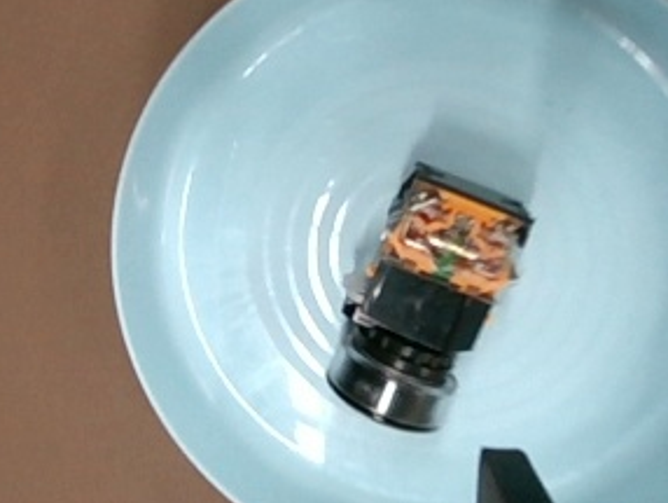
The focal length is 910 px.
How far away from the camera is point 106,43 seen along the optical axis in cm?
26.5

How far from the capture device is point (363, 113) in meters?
0.258

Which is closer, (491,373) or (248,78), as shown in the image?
(248,78)

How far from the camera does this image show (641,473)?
0.886ft

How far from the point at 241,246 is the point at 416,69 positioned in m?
0.073

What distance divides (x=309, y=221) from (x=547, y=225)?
0.223 feet

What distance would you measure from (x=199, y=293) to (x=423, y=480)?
8.7 centimetres

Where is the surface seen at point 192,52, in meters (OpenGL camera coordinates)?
(-0.039, 0.054, -0.243)

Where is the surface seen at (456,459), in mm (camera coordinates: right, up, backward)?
(36, -61, -280)

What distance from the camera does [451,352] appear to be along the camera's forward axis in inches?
9.74

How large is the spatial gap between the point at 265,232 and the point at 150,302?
40mm

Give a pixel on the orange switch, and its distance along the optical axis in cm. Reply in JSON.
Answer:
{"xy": [444, 298], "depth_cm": 24.1}

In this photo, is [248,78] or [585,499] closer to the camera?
[248,78]

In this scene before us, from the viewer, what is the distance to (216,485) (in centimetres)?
27.4

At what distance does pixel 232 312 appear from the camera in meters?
0.275

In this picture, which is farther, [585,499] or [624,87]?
[585,499]

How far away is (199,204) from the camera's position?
267 mm

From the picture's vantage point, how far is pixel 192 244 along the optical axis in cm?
27.0
